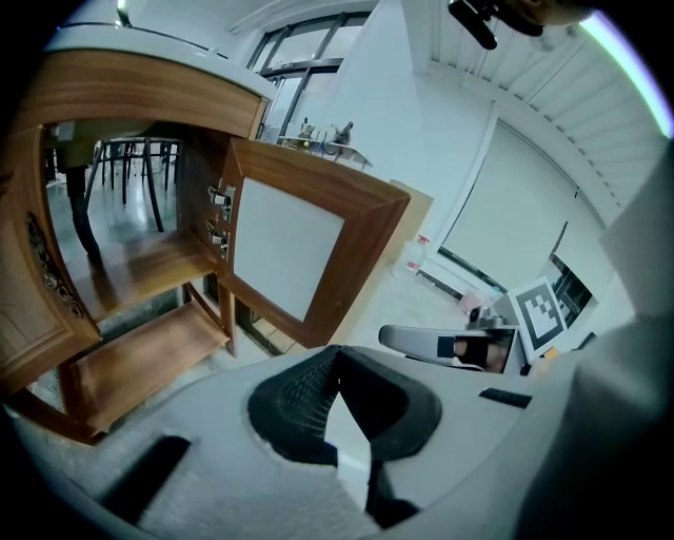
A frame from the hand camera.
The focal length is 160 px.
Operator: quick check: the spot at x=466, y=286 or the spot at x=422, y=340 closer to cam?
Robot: the spot at x=422, y=340
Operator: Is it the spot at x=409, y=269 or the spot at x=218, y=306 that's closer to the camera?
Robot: the spot at x=218, y=306
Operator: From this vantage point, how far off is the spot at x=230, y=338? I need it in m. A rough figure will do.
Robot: 0.4m
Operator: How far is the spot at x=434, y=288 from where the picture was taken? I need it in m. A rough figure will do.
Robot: 1.9m
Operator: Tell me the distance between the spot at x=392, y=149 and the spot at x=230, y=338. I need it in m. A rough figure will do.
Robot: 2.4m
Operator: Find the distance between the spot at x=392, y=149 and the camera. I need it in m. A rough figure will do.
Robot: 1.7m
